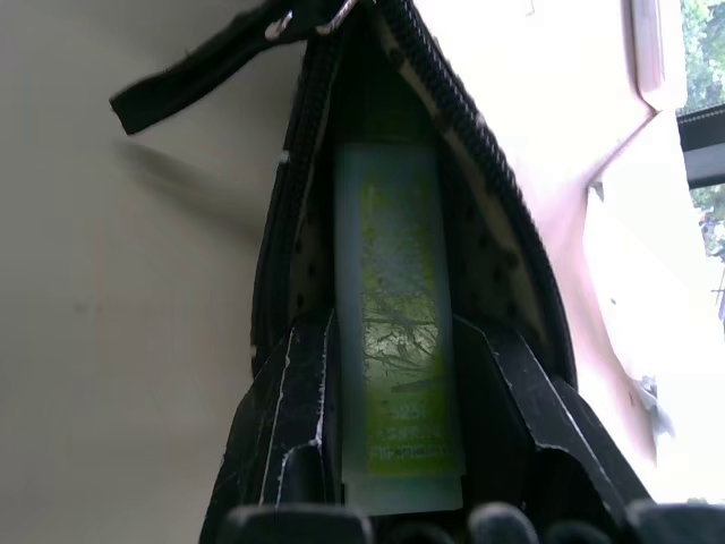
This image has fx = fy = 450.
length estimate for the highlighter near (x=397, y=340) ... 7.1 cm.
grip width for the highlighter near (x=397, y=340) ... 2.1 cm.
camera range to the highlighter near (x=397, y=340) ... 8.6 cm.
